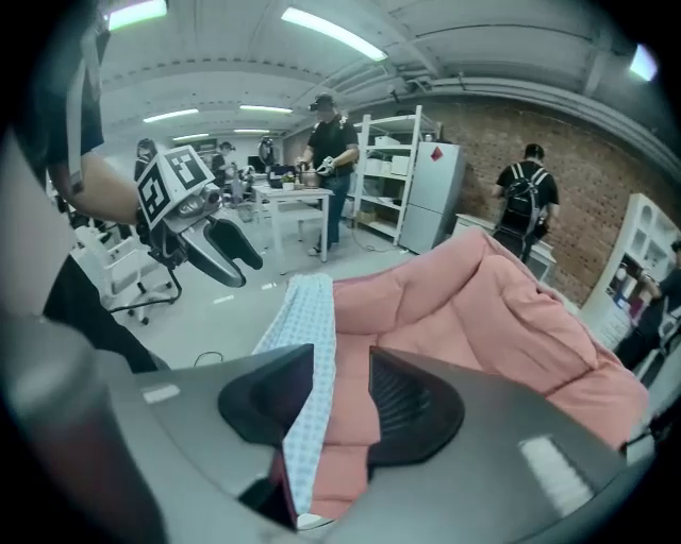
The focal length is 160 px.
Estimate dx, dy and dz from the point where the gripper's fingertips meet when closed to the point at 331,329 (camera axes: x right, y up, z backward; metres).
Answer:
(-0.031, -0.124, -0.330)

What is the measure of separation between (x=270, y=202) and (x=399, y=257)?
1632mm

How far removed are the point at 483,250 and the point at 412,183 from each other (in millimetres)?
1883

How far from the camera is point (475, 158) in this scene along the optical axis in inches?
60.89

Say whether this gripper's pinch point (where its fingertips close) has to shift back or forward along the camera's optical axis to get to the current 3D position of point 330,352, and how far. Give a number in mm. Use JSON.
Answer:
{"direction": "forward", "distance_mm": 282}

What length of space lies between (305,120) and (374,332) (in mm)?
5905

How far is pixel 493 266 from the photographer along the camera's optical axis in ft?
1.095

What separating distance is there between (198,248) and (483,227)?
2150 millimetres

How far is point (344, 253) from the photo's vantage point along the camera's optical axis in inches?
79.13

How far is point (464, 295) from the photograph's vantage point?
0.389m

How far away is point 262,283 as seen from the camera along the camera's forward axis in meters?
1.387

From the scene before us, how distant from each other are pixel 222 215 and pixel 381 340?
569mm

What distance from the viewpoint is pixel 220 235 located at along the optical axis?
0.206 meters

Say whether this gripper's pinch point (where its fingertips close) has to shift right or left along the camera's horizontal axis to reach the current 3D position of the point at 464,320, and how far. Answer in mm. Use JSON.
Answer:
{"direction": "right", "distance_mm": 331}

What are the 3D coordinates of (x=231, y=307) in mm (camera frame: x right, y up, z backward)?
(-902, -319, -1102)

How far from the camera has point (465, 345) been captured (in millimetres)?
337

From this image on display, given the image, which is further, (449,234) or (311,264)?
(449,234)

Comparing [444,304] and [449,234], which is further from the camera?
[449,234]

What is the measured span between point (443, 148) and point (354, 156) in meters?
1.080

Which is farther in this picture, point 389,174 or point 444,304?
point 389,174

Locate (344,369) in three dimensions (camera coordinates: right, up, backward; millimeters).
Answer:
(-2, -332, -471)

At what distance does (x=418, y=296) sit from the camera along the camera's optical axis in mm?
491

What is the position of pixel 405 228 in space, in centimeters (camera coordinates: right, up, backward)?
(87.0, 55.3, -217.5)

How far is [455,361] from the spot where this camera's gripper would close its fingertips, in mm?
412

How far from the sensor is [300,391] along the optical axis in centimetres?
9.5

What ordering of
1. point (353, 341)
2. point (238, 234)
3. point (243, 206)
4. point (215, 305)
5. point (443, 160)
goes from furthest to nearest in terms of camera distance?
point (243, 206) > point (443, 160) > point (215, 305) > point (353, 341) > point (238, 234)

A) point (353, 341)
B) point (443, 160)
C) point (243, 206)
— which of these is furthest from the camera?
point (243, 206)
